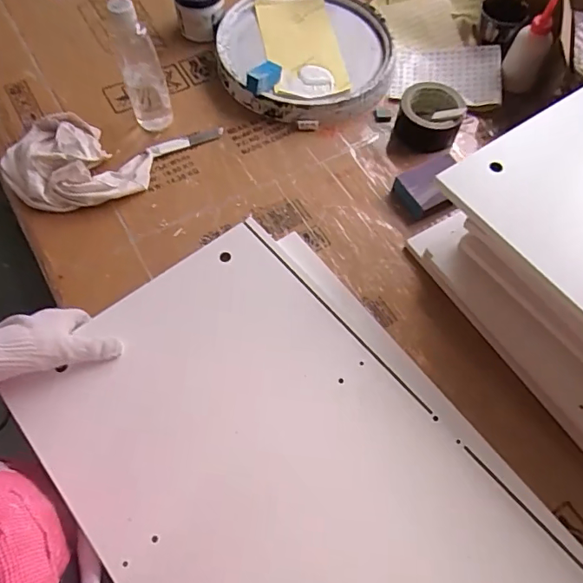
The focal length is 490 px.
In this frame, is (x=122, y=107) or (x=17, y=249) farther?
(x=17, y=249)

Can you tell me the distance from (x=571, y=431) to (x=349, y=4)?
0.70m

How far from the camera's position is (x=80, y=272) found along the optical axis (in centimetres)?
62.1

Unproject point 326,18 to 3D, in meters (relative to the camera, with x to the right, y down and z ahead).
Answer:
(0.056, -0.435, 0.789)

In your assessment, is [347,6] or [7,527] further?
[347,6]

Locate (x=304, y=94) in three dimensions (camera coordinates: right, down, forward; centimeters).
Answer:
(1.9, -29.9, 75.0)

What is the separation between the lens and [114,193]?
2.178ft

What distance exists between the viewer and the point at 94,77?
765mm

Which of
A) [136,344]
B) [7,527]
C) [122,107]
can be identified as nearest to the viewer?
[7,527]

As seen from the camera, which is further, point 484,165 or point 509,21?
point 509,21

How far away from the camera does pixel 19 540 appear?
1.251 feet

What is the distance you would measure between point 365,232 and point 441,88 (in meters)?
0.24

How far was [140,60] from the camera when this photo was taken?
671 millimetres

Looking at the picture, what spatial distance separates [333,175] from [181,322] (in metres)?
0.31

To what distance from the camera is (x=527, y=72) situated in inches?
29.28

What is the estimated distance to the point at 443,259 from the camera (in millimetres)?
618

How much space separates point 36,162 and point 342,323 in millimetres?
440

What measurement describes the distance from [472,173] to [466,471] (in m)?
0.32

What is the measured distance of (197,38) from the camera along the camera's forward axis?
31.38 inches

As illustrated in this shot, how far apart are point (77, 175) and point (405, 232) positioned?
449 millimetres

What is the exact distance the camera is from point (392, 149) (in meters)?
0.78

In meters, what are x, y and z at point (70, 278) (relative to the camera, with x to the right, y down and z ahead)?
(-0.276, -0.017, 0.621)

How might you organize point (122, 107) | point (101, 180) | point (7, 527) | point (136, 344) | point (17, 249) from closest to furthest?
1. point (7, 527)
2. point (136, 344)
3. point (101, 180)
4. point (122, 107)
5. point (17, 249)
